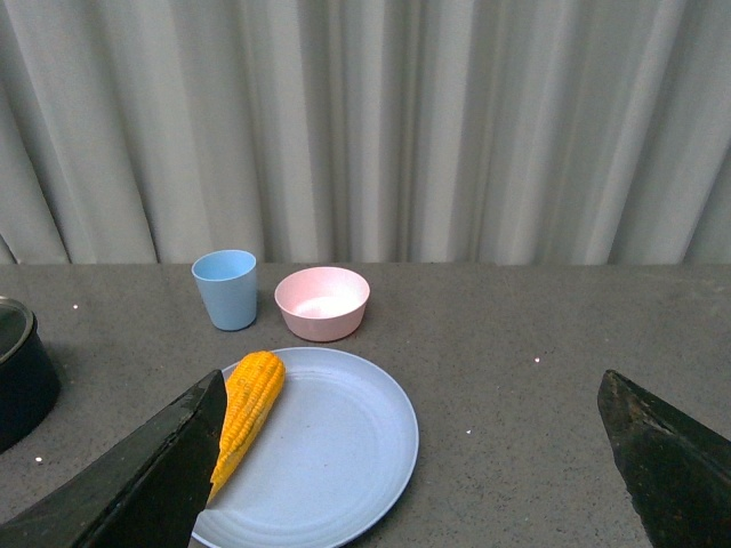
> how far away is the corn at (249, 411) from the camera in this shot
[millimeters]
405
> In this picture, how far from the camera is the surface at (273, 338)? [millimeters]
564
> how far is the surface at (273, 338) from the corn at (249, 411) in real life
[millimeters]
165
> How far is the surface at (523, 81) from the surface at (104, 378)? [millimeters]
641
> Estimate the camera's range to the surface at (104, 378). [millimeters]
504
